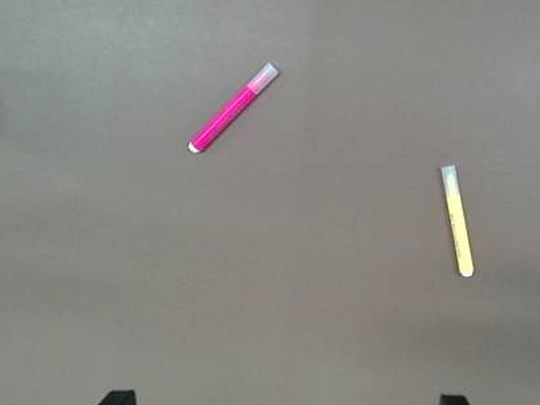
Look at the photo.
measured depth of the point at (472, 48): 21.6 in
depth of the point at (190, 259): 25.0 in
true distance the point at (466, 379) to the point at (472, 48): 15.5 in
camera range to the point at (466, 379): 23.9 in
camera depth of the point at (433, 262): 23.3 in
